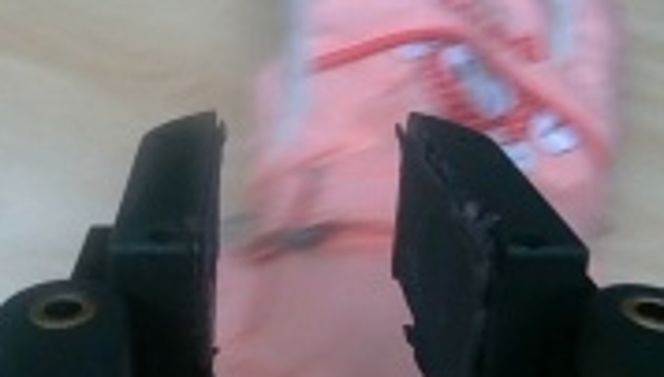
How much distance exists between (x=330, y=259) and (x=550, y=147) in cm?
7.5

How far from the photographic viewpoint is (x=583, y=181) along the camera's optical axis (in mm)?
211

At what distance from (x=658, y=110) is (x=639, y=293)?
20.0cm

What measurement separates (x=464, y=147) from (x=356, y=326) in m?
0.066

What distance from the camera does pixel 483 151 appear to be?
0.100 metres

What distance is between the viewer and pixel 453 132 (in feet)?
0.346

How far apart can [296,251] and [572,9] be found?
0.423 ft

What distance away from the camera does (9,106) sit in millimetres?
236

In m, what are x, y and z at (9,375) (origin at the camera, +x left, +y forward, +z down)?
(0.025, 0.061, 0.015)

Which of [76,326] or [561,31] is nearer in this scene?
[76,326]

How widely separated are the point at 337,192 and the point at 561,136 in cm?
6.8

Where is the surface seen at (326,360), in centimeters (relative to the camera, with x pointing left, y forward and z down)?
(0.2, 15.4, 3.2)

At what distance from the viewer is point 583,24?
244mm

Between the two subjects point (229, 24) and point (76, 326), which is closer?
point (76, 326)

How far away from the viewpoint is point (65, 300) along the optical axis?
7.1 centimetres

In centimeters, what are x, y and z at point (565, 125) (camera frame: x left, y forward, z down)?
(-5.9, 21.8, -1.7)

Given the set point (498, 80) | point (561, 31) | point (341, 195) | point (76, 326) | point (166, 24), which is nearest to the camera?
point (76, 326)

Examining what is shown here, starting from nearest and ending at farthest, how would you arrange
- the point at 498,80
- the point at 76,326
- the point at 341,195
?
the point at 76,326 → the point at 341,195 → the point at 498,80

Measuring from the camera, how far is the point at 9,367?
6.2 cm

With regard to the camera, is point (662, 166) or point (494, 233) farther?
point (662, 166)

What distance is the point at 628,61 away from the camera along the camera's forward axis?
0.893 ft

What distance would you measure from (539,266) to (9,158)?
0.614ft

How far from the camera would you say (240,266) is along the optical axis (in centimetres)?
17.0
